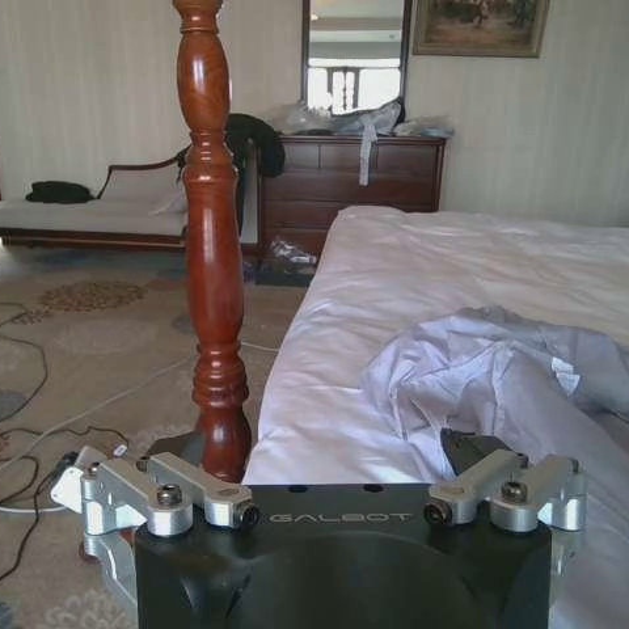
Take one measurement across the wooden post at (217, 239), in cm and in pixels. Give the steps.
Actual span ≈ 8.2 cm
Edges: (186, 241), (237, 238)
Span in pixels = sqrt((237 - 186)^2 + (241 - 238)^2) = 51 px
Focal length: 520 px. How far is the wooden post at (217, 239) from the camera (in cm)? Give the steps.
Distance = focal length * actual span / span in pixels = 520 * 8.2 / 51 = 83.6 cm
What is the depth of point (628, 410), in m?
0.51
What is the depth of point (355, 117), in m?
3.21
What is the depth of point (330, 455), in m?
0.44
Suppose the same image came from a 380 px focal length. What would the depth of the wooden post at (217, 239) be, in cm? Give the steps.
Distance = focal length * actual span / span in pixels = 380 * 8.2 / 51 = 61.1 cm
